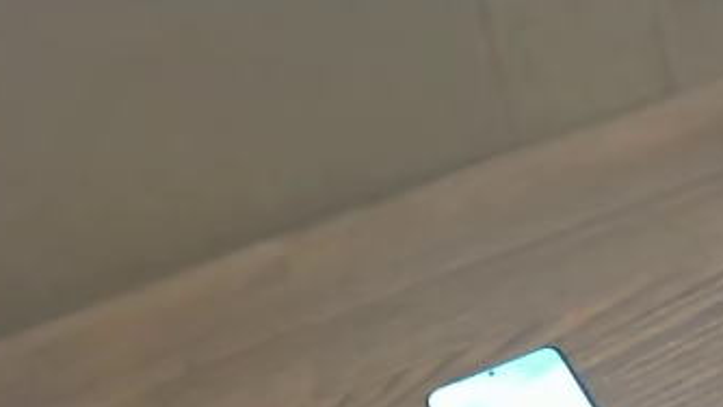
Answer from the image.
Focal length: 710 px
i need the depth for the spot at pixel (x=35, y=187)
64.6 cm
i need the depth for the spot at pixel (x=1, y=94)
61.3 cm
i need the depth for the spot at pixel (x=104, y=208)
65.6 cm
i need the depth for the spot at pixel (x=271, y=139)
63.4 cm
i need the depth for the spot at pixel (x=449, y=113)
62.9 cm
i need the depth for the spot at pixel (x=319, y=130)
63.3 cm
